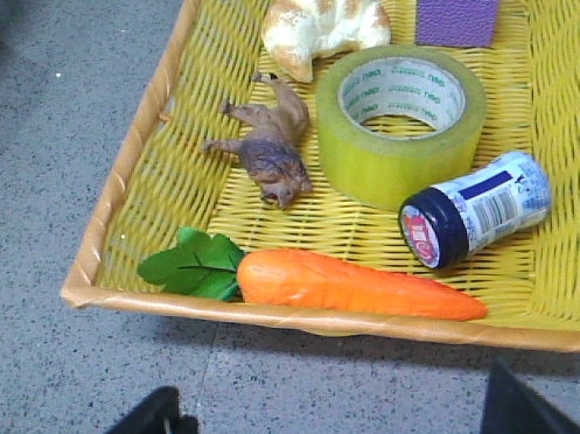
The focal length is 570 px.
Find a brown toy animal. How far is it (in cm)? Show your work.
Position in the image: (266, 152)
Opposite edges: (225, 100), (303, 163)
Apparent size = √((303 − 225)² + (163 − 100)²) = 100 px
Physical size ≈ 6.8 cm
Distance = focal length × physical size / apparent size = 570 × 6.8 / 100 = 38.8 cm
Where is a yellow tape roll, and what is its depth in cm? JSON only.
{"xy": [414, 82], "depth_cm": 40.7}
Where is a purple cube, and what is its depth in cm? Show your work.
Position in the image: (446, 22)
Opposite edges: (417, 23), (494, 23)
Apparent size = 494 − 417 = 77 px
Physical size ≈ 5.8 cm
Distance = focal length × physical size / apparent size = 570 × 5.8 / 77 = 42.9 cm
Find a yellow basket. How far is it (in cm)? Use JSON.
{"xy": [554, 282], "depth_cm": 32.8}
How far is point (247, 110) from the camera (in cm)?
39.0
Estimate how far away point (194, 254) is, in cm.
31.1
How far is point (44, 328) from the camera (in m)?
0.355
